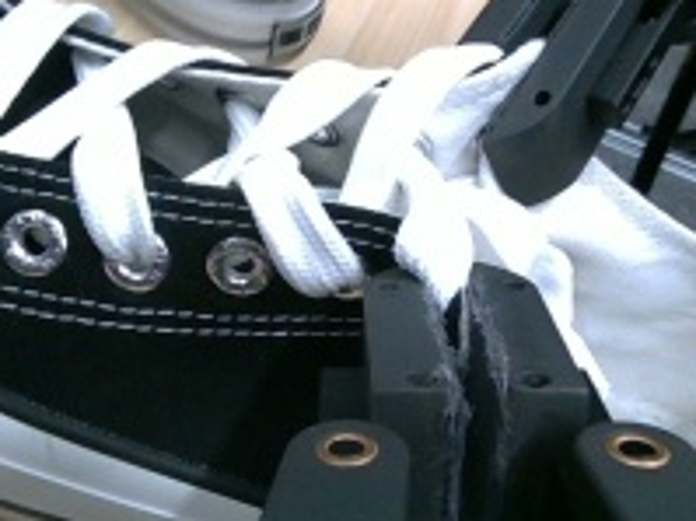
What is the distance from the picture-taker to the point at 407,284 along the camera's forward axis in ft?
0.321

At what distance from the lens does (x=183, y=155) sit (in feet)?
0.485

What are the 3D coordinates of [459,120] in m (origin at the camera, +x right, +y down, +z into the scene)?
(0.018, -0.022, 0.121)

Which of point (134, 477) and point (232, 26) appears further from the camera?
point (232, 26)

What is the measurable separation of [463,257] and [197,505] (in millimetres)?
49

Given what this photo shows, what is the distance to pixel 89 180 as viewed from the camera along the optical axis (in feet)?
0.354

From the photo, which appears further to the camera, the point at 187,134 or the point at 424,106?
the point at 187,134

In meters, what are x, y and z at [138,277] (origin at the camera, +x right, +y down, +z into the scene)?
(-0.027, 0.002, 0.101)

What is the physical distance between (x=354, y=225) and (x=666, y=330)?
2.97 inches

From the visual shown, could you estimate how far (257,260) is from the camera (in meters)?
0.102

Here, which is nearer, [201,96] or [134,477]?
[134,477]

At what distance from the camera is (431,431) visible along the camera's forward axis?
0.247 ft

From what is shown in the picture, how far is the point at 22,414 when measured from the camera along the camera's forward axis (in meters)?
0.099

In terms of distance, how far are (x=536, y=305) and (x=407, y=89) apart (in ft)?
0.141

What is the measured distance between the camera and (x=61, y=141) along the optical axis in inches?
4.79

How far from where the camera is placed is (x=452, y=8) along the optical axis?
0.371 meters

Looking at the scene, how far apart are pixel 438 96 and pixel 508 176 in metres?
0.018

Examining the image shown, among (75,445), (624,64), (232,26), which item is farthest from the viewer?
(232,26)

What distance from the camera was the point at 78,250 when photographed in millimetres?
108

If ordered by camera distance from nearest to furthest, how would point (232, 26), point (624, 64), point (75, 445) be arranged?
point (75, 445)
point (624, 64)
point (232, 26)

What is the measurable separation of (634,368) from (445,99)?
71 millimetres

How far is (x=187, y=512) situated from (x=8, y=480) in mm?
24

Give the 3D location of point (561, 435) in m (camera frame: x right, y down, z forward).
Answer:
(0.022, 0.018, 0.075)
